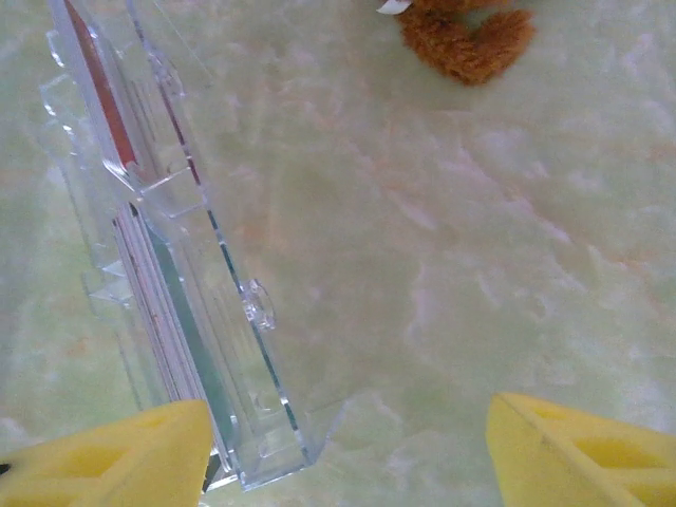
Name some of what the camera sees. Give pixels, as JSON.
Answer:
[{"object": "cards", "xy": [160, 306]}]

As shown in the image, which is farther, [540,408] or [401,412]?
[401,412]

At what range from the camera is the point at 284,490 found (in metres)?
0.208

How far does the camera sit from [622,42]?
0.722 ft

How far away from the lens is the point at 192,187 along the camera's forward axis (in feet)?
0.786

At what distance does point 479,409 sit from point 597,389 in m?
0.057

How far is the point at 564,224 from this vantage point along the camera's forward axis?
0.210 m

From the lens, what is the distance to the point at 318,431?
21.0cm

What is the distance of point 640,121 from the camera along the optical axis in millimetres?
213

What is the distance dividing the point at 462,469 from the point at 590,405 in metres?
0.069

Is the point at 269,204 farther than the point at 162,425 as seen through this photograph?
Yes

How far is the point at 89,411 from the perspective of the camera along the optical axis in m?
0.227

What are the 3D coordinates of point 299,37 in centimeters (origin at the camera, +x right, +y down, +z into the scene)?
(-2.5, -13.0, 24.5)

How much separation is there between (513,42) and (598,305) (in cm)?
14.0

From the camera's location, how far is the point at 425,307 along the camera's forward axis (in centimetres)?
21.3

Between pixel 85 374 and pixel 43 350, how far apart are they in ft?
0.101

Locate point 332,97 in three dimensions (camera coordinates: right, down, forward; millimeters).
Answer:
(-5, -90, 237)

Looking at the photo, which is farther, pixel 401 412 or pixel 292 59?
pixel 292 59
